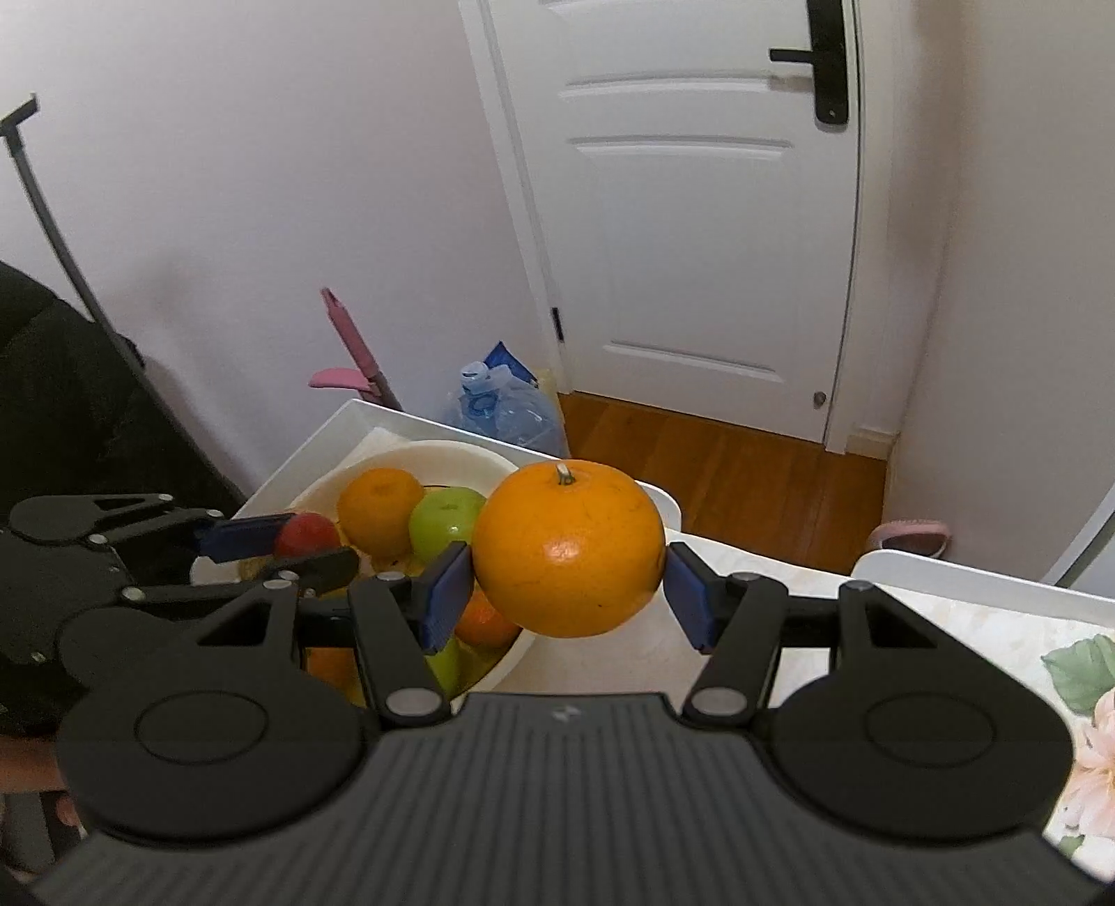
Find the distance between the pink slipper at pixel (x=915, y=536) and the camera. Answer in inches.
20.7 in
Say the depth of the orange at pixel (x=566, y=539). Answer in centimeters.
12.2 cm
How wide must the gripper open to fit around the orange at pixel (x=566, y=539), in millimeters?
50 mm
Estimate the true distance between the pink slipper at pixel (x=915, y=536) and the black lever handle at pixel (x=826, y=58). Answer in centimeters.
79.3 cm
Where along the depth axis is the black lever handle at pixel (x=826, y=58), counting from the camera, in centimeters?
65.0 cm
